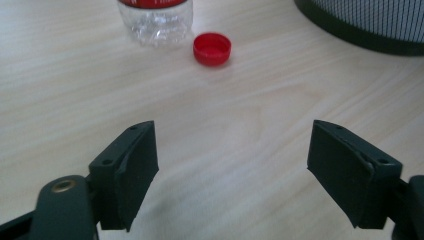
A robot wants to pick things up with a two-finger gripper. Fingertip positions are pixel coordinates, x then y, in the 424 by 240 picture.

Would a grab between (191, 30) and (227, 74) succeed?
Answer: No

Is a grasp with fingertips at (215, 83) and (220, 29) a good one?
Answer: Yes

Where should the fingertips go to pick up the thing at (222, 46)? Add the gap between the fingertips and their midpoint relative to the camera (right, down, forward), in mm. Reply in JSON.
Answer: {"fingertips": [[213, 28], [215, 83]], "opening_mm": 73, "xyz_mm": [2, -59, 191]}

